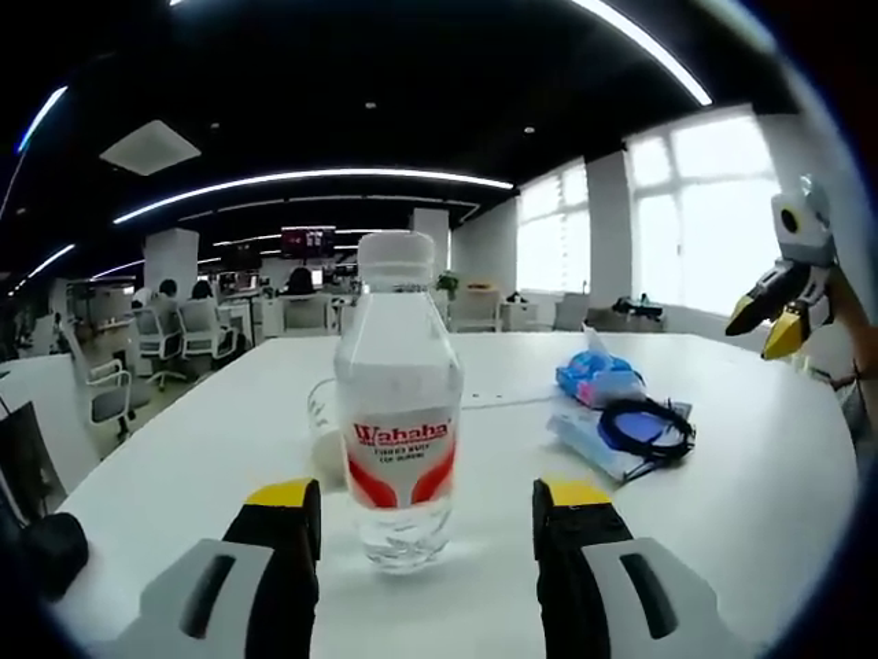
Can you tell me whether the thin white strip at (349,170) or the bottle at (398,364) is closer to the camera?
The bottle.
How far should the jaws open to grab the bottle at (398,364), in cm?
About 5.0 cm.
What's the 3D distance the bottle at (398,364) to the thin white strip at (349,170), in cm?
About 446.1 cm.
